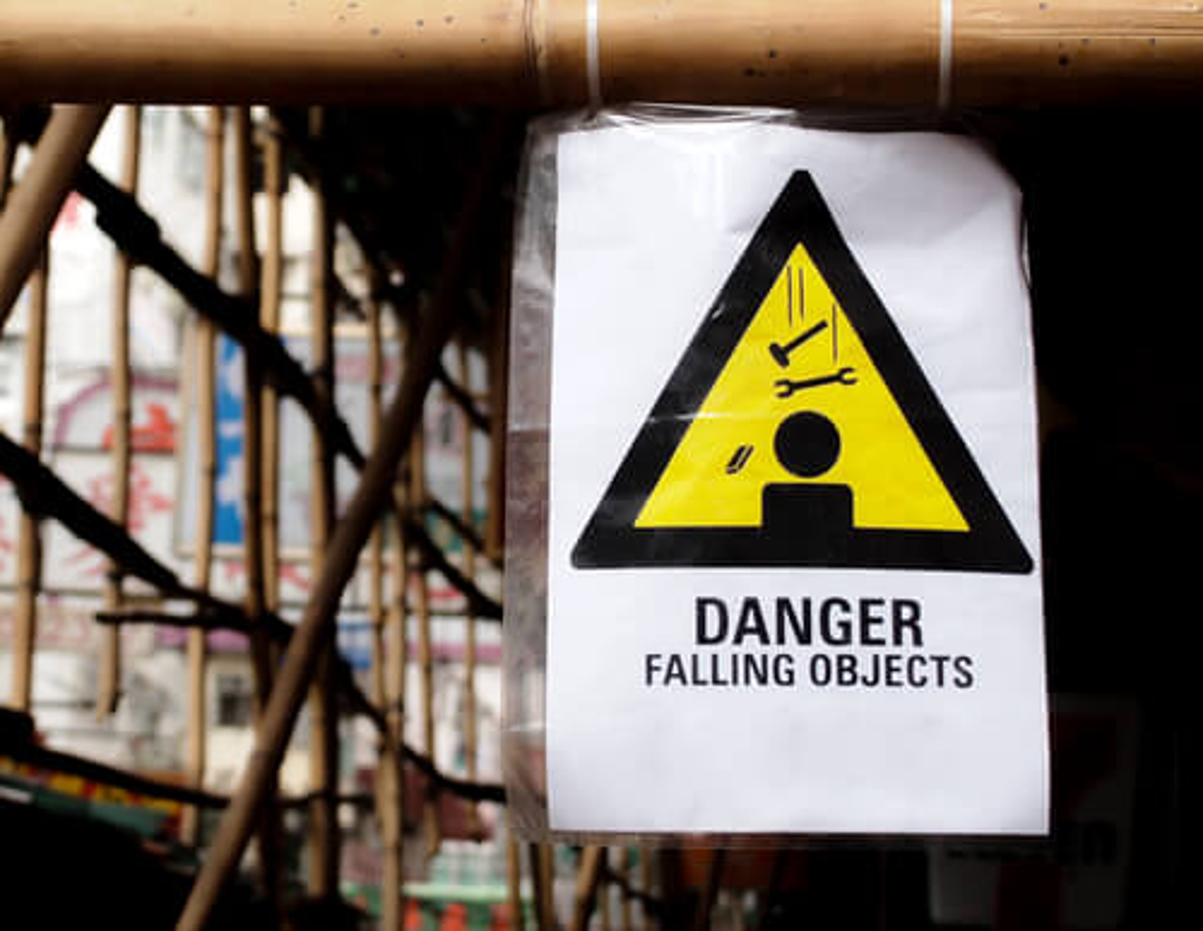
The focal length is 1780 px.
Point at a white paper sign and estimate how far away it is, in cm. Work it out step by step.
Position in the image: (792, 487)
Endpoints: (773, 126), (812, 828)
Size in pixels = √((812 - 773)² + (828 - 126)²) = 703 px
Real size ≈ 29.5 cm
Depth = focal length · real size / size in pixels = 1780 · 29.5 / 703 = 74.7 cm
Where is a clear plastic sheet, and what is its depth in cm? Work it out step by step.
Position in the image: (532, 446)
Endpoints: (540, 835), (626, 107)
Size in pixels = √((626 - 540)² + (835 - 107)²) = 733 px
Real size ≈ 31.4 cm
Depth = focal length · real size / size in pixels = 1780 · 31.4 / 733 = 76.3 cm
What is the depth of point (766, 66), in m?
0.722
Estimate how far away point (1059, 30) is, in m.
0.718
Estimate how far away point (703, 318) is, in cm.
76.2
